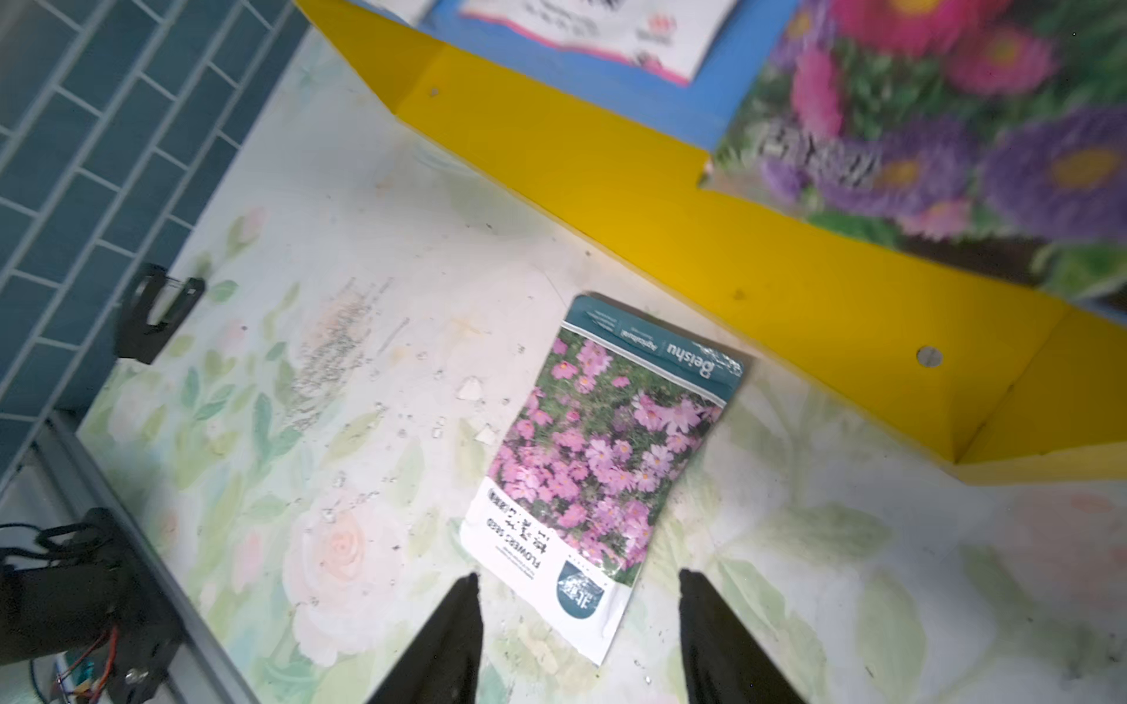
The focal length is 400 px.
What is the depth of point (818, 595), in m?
0.186
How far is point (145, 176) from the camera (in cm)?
49.5
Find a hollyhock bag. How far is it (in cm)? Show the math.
Position in the image: (631, 392)
Edges: (506, 433), (660, 509)
Apparent size = sqrt((660 - 506)^2 + (509 - 433)^2) = 172 px
Actual size ≈ 10.5 cm
Distance from the camera = focal length * actual size / apparent size = 400 * 10.5 / 172 = 24.4 cm
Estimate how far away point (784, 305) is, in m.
0.219
